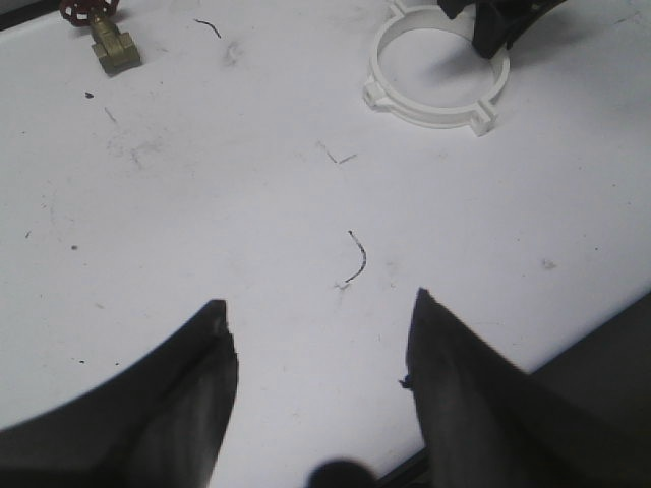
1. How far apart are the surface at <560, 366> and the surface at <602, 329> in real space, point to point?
4.3 centimetres
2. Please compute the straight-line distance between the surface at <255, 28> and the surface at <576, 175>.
31.0 centimetres
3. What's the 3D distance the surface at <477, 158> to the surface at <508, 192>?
3.8 centimetres
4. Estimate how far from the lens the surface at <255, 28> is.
46.9 centimetres
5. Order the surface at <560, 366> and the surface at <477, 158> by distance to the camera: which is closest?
The surface at <560, 366>
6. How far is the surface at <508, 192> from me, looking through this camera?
39.8 centimetres
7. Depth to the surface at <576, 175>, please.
40.6 centimetres
